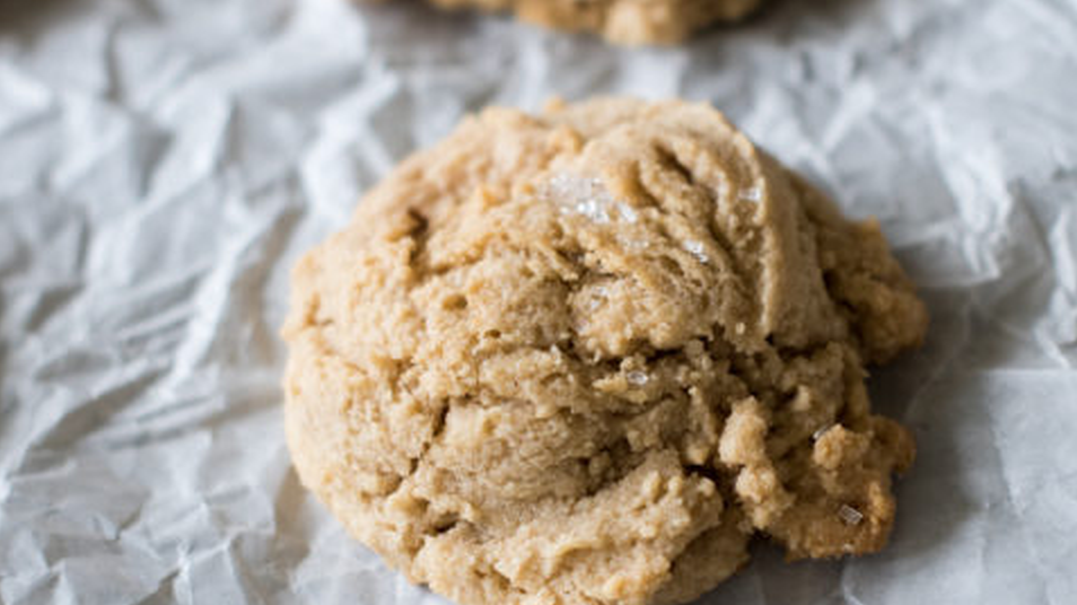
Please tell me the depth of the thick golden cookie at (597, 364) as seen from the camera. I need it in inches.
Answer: About 12.6in
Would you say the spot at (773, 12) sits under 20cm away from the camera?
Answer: No
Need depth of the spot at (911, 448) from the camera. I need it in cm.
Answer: About 32.4cm
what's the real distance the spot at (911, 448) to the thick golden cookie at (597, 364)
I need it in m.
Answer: About 0.038m
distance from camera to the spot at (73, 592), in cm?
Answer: About 32.7cm
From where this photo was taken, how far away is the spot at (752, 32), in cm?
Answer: About 37.1cm
